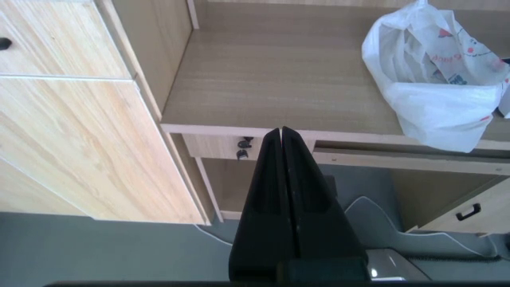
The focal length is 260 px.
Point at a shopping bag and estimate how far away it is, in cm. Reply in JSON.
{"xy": [435, 72], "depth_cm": 50.6}
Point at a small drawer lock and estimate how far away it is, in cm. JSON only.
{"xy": [244, 143], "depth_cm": 47.9}
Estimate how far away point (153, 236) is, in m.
0.941
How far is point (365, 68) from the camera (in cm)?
52.3
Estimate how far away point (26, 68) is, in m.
0.359
